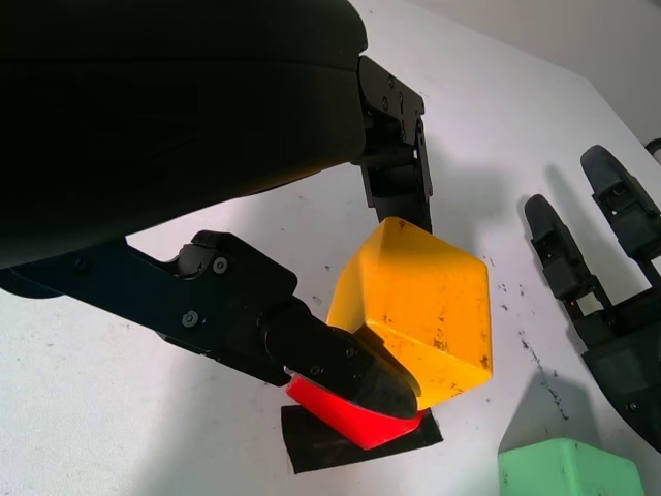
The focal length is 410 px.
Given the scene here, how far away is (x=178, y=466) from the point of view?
16.5 centimetres

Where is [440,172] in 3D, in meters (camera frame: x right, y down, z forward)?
(0.102, -0.066, 0.370)

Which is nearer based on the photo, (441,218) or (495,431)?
(495,431)

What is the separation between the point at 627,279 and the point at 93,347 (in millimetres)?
472

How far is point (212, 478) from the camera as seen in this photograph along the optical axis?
6.60 inches

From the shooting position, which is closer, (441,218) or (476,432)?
(476,432)

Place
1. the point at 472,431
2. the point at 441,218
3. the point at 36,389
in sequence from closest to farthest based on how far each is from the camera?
the point at 36,389 < the point at 472,431 < the point at 441,218

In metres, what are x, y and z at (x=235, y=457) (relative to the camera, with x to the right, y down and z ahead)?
(-0.041, 0.093, 0.175)

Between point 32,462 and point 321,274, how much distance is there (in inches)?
6.22

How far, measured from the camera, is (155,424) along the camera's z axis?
169 mm

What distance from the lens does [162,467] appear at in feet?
0.533

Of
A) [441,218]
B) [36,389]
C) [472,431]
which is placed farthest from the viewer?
[441,218]

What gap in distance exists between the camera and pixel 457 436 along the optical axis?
0.226 metres

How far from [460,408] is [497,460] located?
0.033 m

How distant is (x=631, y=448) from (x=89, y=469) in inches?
13.23

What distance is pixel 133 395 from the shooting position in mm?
171

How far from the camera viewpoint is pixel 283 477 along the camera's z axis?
0.179 m

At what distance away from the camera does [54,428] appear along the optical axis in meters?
0.154

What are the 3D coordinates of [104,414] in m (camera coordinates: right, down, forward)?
(-0.091, 0.069, 0.163)

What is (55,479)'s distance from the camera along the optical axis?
0.146 m

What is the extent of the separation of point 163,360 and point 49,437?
4.9cm

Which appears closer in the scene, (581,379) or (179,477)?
(179,477)

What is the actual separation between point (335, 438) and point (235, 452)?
47 millimetres
